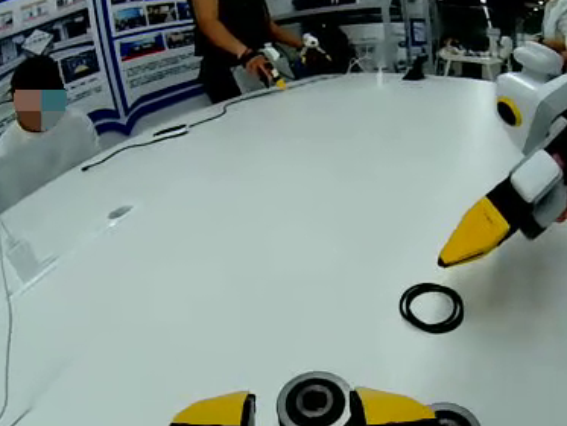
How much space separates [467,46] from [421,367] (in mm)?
6327

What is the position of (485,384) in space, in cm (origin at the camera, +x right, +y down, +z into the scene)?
(12.1, 10.0, 14.6)

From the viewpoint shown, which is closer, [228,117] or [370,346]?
[370,346]

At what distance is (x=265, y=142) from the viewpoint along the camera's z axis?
0.629m

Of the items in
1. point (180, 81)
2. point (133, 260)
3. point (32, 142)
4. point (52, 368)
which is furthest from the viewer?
point (180, 81)

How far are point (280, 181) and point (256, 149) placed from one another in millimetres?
174

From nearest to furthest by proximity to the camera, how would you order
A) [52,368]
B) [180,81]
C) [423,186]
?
1. [52,368]
2. [423,186]
3. [180,81]

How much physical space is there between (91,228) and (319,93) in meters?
0.899

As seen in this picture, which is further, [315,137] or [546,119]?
[315,137]

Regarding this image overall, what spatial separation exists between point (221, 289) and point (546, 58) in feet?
1.078

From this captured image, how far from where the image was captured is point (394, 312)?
0.213m

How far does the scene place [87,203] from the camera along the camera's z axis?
21.21 inches

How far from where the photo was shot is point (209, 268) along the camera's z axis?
0.974ft

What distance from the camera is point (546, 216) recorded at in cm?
15.7

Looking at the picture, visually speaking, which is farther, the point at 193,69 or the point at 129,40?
the point at 193,69

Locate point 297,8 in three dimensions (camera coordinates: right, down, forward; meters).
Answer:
(0.088, -1.661, 2.234)

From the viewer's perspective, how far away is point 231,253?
312mm

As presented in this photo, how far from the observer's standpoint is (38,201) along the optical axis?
2.129 ft

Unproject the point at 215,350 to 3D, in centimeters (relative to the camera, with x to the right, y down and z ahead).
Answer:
(-4.9, 9.6, 21.0)

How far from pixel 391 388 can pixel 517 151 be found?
49.2 centimetres

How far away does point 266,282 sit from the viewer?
0.266 metres

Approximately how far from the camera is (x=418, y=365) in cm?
17.1

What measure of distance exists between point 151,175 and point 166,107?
196.9 centimetres
